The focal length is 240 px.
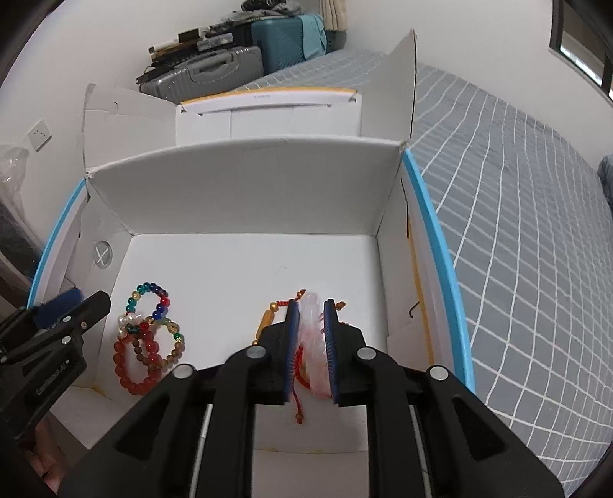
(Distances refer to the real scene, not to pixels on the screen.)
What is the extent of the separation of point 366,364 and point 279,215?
18.6 centimetres

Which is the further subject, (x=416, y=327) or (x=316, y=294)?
(x=316, y=294)

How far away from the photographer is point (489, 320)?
0.647 ft

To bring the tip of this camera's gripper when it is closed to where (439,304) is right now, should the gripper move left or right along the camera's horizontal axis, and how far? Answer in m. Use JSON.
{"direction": "right", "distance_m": 0.064}

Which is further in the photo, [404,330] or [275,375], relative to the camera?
[404,330]

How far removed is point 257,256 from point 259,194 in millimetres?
68

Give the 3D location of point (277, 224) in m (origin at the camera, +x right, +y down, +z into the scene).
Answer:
(-0.037, -0.026, 0.245)

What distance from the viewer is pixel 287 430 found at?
0.152 meters

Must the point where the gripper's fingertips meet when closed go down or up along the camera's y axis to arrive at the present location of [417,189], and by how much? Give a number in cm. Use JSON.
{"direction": "up", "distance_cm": 7.5}

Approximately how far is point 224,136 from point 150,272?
0.859ft

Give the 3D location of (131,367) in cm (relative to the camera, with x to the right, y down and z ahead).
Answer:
(-19.0, 12.4, 16.9)

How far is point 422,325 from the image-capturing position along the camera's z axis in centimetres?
12.7

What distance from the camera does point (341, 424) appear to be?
0.155 metres

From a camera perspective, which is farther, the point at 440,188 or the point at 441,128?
the point at 441,128

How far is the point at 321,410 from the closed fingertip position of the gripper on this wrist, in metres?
0.102

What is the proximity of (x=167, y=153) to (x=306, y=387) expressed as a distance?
0.761 feet

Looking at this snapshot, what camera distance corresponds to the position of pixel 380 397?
0.055m

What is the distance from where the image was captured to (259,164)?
7.12 inches

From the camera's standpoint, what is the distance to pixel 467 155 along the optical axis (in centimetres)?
40.5

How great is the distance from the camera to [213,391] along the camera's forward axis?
0.204 ft

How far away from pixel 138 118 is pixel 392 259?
389mm

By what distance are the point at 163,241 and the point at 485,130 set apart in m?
0.831

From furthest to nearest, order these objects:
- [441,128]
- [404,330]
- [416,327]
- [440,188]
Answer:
[441,128], [440,188], [404,330], [416,327]

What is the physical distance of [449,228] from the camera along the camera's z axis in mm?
272

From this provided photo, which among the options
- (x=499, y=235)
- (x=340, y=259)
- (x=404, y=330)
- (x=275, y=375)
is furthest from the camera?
(x=499, y=235)

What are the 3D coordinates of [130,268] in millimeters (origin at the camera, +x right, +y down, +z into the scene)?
(-232, 24, 233)

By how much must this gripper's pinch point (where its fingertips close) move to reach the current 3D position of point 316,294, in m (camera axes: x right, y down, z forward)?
(0.002, 0.005, 0.089)
